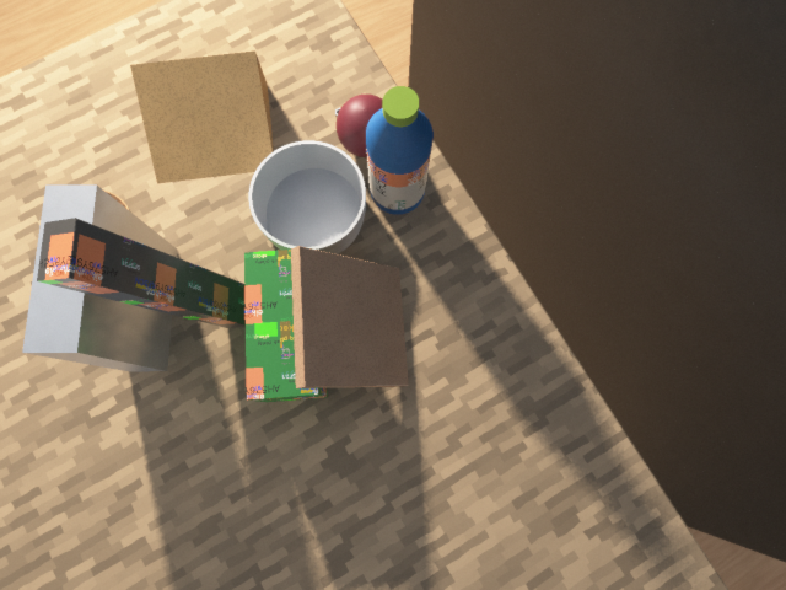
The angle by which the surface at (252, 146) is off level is 28°.
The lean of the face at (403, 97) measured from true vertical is 90°.
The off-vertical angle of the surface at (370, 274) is 42°.
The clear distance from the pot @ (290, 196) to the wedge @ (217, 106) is 1.4 cm.
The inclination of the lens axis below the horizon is 77°.
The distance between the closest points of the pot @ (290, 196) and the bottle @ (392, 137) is 0.7 cm.
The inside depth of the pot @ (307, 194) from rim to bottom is 5.0 cm.
